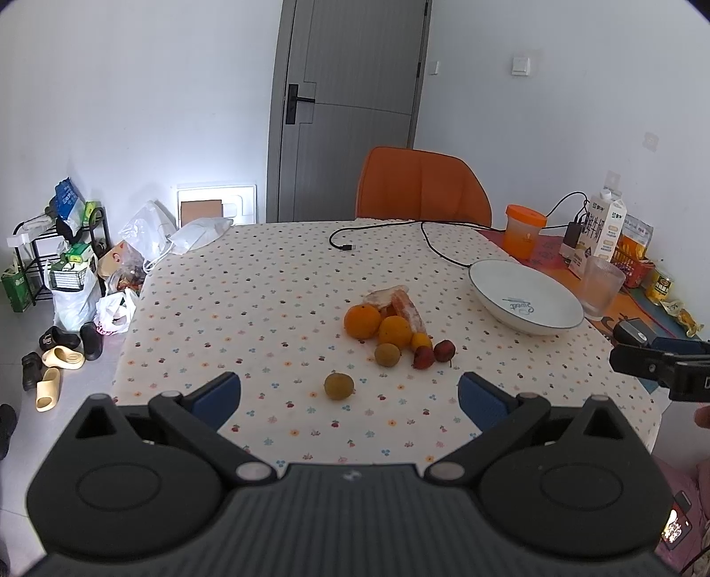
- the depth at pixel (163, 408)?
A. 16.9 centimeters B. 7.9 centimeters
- B
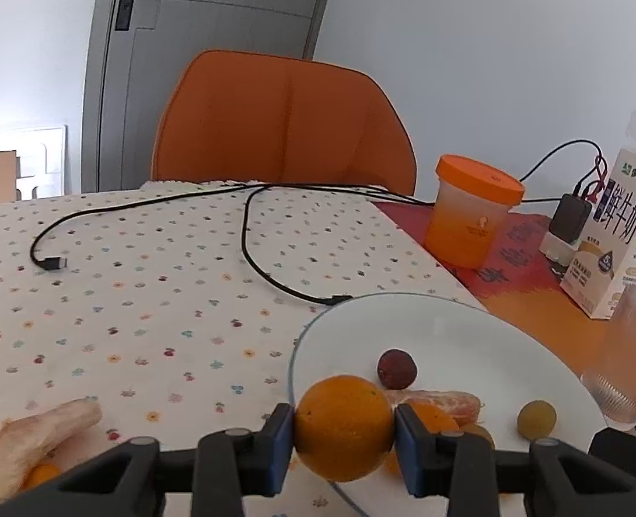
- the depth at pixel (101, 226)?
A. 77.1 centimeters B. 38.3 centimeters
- B
